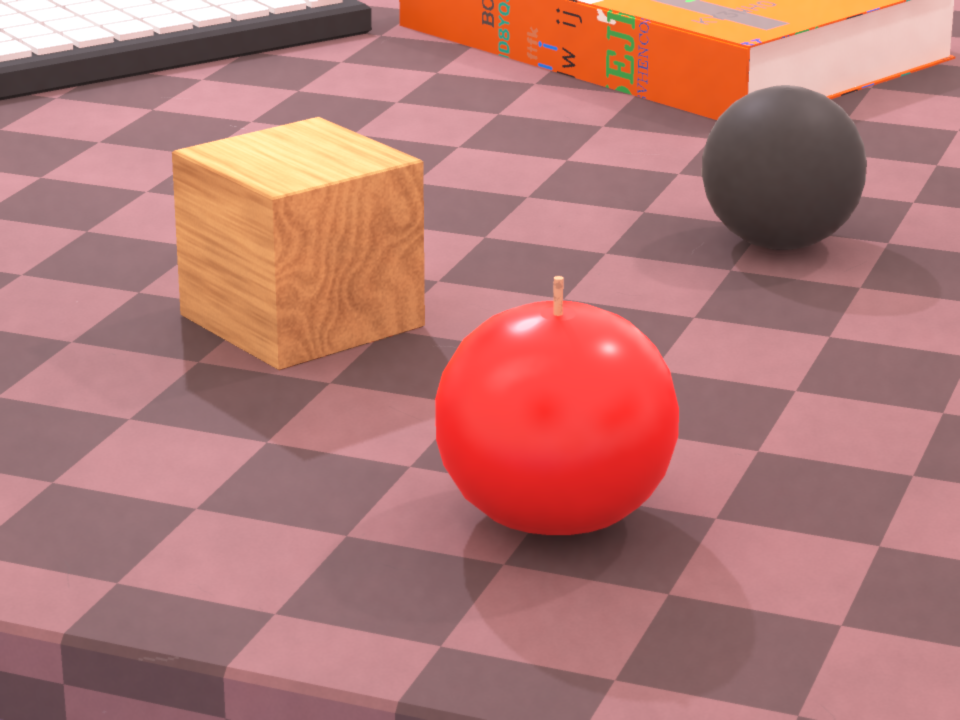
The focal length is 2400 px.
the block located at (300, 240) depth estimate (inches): 28.7
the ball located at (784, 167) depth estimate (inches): 31.6
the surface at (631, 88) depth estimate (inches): 39.4
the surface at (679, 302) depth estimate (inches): 31.2
